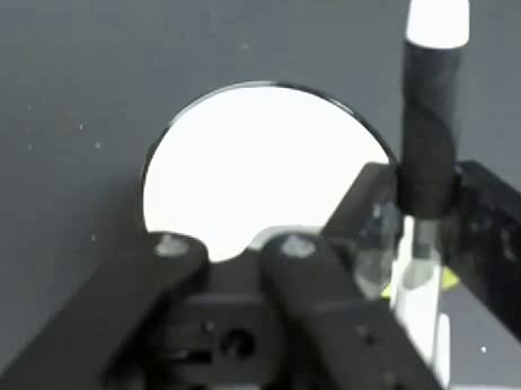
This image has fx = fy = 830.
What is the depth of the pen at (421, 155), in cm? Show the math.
True size ≈ 1.0 cm
Edges: (402, 154), (456, 157)
Size in the image = √((456 - 402)² + (157 - 154)²) = 54 px
Distance from the camera = focal length · true size / size in the image = 830 · 1.0 / 54 = 15.4 cm
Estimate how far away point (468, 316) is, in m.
0.141
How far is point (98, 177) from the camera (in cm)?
37.8
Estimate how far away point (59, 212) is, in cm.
36.8
